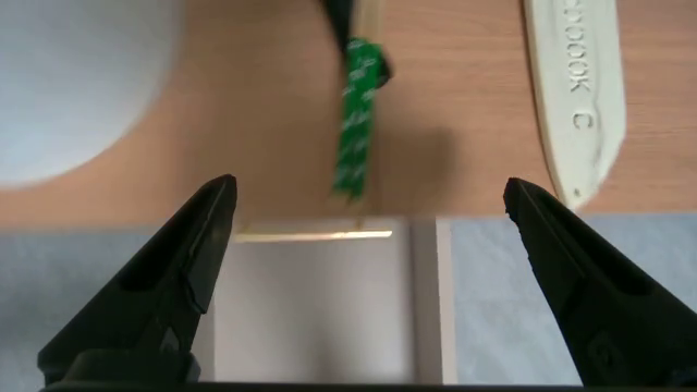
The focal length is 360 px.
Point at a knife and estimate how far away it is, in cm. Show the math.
Position in the image: (577, 98)
Edges: (536, 107), (625, 97)
Apparent size = sqrt((625 - 536)**2 + (107 - 97)**2) = 90 px
Real size ~ 5.3 cm
Depth = focal length * real size / apparent size = 360 * 5.3 / 90 = 21.2 cm
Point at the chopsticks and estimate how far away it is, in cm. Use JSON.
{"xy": [355, 142], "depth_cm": 18.7}
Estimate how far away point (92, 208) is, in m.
0.18
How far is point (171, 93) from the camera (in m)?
0.18
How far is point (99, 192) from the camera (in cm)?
17.8
